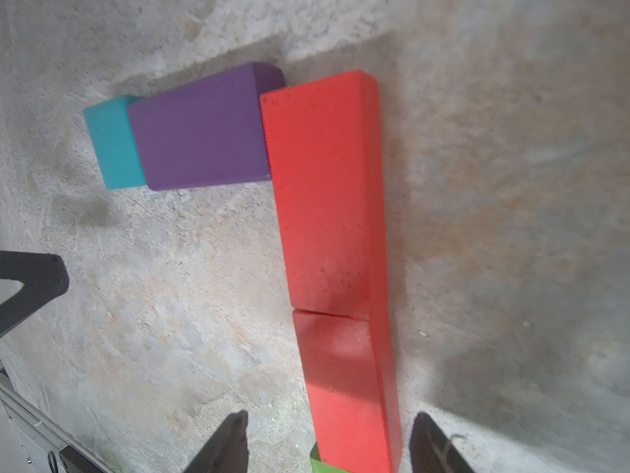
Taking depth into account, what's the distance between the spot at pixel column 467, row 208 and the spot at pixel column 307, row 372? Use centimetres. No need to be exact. about 7 cm
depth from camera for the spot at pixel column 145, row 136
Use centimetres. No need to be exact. about 11 cm
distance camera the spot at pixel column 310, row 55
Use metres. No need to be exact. about 0.09 m
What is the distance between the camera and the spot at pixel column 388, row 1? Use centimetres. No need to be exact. about 8 cm
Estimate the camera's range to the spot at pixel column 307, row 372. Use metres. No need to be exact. about 0.10 m
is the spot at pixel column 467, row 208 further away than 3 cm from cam yep
